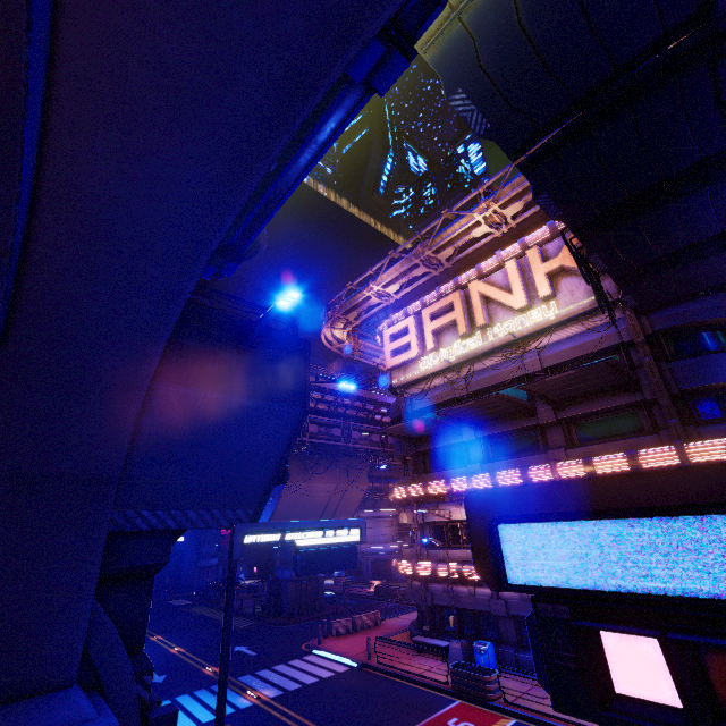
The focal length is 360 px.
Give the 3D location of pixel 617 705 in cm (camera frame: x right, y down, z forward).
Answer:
(181, 244, 259)

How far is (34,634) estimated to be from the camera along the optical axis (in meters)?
6.82

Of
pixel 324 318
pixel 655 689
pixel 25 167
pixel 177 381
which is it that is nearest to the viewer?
pixel 655 689

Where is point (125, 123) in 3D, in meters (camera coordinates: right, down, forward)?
(-3.10, -3.13, 4.74)

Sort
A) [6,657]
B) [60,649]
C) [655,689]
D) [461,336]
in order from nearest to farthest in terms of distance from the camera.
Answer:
[655,689]
[6,657]
[60,649]
[461,336]

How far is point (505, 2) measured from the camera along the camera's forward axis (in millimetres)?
6734

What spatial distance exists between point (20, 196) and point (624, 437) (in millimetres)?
22277

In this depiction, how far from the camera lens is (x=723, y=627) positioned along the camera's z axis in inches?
89.9

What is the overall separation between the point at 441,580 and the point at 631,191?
73.3 feet

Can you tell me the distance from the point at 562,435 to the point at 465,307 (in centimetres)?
975

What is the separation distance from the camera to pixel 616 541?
282 cm

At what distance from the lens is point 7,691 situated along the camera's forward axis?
639cm

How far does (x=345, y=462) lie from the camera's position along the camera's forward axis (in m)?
37.9

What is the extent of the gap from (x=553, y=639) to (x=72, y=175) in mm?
7958

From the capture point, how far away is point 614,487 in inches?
113

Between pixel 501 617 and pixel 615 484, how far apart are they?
22.0m

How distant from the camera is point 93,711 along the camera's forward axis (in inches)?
266

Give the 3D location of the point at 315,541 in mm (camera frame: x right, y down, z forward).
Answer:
(-1635, 6206, 12609)

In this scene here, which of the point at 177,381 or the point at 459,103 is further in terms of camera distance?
the point at 177,381

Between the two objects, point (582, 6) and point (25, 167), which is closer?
point (25, 167)

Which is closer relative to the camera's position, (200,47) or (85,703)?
(200,47)

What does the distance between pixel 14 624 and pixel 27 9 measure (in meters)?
9.33

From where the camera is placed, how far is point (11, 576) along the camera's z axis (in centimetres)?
688
